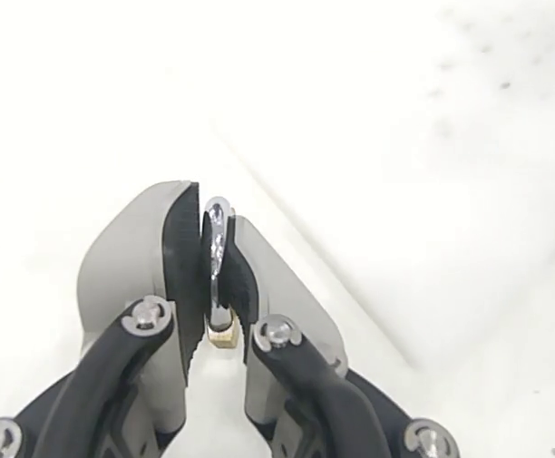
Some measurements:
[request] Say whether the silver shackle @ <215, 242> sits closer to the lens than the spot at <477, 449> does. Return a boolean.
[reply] True
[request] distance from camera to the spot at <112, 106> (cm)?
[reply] 20.0 cm.
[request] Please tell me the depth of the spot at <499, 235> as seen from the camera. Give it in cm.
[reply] 21.6 cm.
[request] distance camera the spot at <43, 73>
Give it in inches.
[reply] It's about 7.8 in away.
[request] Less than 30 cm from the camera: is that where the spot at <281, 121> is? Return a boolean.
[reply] True
